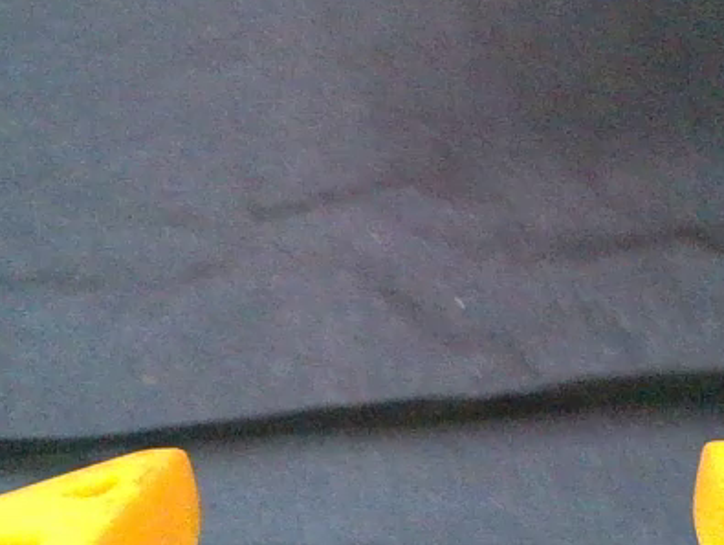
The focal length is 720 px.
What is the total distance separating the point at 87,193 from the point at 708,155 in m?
0.215

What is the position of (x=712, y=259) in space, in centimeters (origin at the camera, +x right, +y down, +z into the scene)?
(9.2, -0.3, 18.0)

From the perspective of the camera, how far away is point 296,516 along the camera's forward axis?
0.233m

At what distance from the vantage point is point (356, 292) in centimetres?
22.5

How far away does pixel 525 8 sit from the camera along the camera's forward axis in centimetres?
20.2

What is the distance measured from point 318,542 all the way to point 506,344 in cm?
8.6

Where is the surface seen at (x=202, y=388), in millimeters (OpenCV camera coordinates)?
(-52, 38, 249)

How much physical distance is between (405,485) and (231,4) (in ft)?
0.555

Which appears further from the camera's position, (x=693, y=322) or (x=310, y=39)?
(x=310, y=39)

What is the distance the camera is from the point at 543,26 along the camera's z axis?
200 millimetres

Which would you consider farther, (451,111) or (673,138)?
(451,111)

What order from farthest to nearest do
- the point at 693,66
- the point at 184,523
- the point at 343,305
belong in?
1. the point at 343,305
2. the point at 693,66
3. the point at 184,523

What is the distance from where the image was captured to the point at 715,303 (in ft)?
0.590

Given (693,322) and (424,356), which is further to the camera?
(424,356)

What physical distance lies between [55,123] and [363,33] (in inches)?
5.16

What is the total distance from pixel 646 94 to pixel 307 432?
0.471 feet

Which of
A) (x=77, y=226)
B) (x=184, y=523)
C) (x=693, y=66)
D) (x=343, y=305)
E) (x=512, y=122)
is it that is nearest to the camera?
(x=184, y=523)

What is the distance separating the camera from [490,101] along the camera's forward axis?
0.678ft

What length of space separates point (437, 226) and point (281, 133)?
64 millimetres

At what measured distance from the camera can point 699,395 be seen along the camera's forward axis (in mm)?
182

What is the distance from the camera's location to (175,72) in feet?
0.845

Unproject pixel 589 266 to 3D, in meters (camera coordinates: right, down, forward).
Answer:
(0.063, -0.001, 0.194)

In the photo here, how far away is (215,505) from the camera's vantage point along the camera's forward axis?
246mm
